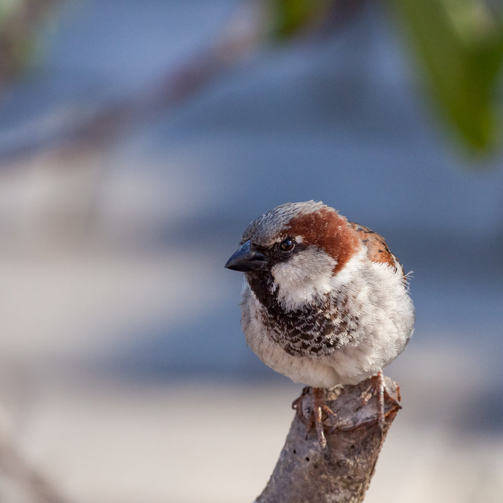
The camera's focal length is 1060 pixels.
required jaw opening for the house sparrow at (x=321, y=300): 4.8 centimeters
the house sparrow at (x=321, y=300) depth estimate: 30.1 centimeters
